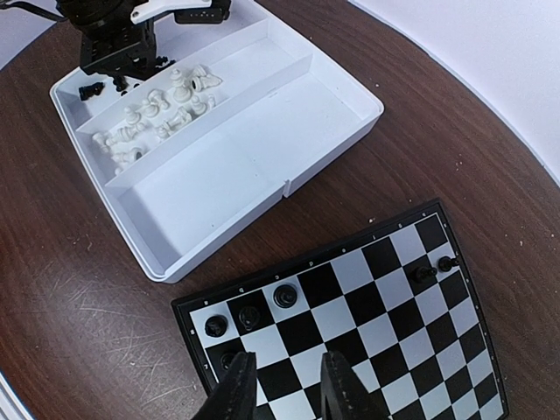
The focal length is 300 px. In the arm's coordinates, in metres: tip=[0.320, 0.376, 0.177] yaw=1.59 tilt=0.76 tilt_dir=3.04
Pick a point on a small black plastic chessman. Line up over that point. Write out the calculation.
Small black plastic chessman: pixel (216, 324)
Where the gripper would land: (270, 334)
Error right in the image ≈ -0.044 m
Error up in the image ≈ 0.008 m
Image right, in the arm's axes = (cos(yaw), sin(yaw)) = (cos(1.59), sin(1.59)) = (-0.019, 1.000)
Image up, in the arm's axes = (-sin(yaw), cos(yaw)) = (-1.000, -0.019)
Move = error right × image right + error up × image up = -0.044 × (-0.019, 1.000) + 0.008 × (-1.000, -0.019) = (-0.007, -0.044) m
Goal = tip + move = (0.320, 0.376) + (-0.007, -0.044) = (0.313, 0.332) m
Length of the move = √((-0.007)² + (-0.044)²) = 0.045 m
Lined up already (within 0.02 m)? 0.045 ≥ 0.02, so no
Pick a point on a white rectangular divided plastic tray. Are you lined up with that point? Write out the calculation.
White rectangular divided plastic tray: pixel (290, 109)
Where the gripper would land: (270, 334)
Error right in the image ≈ 0.022 m
Error up in the image ≈ 0.225 m
Image right, in the arm's axes = (cos(yaw), sin(yaw)) = (cos(1.59), sin(1.59)) = (-0.019, 1.000)
Image up, in the arm's axes = (-sin(yaw), cos(yaw)) = (-1.000, -0.019)
Move = error right × image right + error up × image up = 0.022 × (-0.019, 1.000) + 0.225 × (-1.000, -0.019) = (-0.225, 0.018) m
Goal = tip + move = (0.320, 0.376) + (-0.225, 0.018) = (0.095, 0.394) m
Length of the move = √((-0.225)² + 0.018²) = 0.226 m
Lined up (within 0.02 m)? 0.226 ≥ 0.02, so no
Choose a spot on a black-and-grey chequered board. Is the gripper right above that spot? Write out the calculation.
Black-and-grey chequered board: pixel (413, 339)
Where the gripper would land: (270, 334)
Error right in the image ≈ 0.131 m
Error up in the image ≈ -0.016 m
Image right, in the arm's axes = (cos(yaw), sin(yaw)) = (cos(1.59), sin(1.59)) = (-0.019, 1.000)
Image up, in the arm's axes = (-sin(yaw), cos(yaw)) = (-1.000, -0.019)
Move = error right × image right + error up × image up = 0.131 × (-0.019, 1.000) + (-0.016) × (-1.000, -0.019) = (0.014, 0.131) m
Goal = tip + move = (0.320, 0.376) + (0.014, 0.131) = (0.334, 0.507) m
Length of the move = √(0.014² + 0.131²) = 0.132 m
Lined up (within 0.02 m)? 0.132 ≥ 0.02, so no
